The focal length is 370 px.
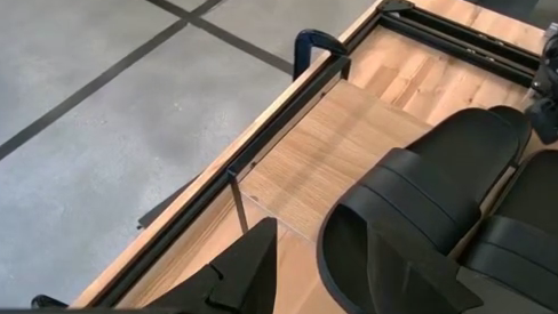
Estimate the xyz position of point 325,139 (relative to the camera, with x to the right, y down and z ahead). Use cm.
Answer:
(5.1, -1.8, 40.6)

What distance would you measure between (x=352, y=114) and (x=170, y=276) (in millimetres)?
304

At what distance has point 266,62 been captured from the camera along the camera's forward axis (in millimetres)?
2033

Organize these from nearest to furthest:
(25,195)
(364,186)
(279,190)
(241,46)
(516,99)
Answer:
(364,186) → (279,190) → (516,99) → (25,195) → (241,46)

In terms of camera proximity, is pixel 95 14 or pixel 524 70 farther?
pixel 95 14

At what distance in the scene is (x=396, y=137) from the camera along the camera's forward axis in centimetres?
40.7

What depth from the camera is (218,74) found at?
78.30 inches

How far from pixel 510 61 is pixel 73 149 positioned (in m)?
1.719

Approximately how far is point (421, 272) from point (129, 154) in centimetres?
176.5

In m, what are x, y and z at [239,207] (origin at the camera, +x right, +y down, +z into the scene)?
(-0.043, 0.056, 0.412)

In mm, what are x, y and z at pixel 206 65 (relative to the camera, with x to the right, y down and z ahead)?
(-389, -491, 2035)

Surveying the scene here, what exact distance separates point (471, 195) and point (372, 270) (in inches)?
10.71

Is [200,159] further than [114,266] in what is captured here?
Yes

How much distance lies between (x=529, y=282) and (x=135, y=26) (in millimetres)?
2404

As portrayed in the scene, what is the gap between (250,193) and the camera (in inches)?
14.48

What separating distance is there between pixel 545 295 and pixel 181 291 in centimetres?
28.0

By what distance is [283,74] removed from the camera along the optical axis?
1971 millimetres

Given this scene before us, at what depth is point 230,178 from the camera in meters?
0.381

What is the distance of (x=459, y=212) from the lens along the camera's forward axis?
0.292 meters

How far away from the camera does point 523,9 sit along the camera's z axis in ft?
6.863

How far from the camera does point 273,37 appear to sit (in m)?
2.169

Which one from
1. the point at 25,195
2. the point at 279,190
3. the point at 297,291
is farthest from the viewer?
the point at 25,195

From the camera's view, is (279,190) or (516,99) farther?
(516,99)
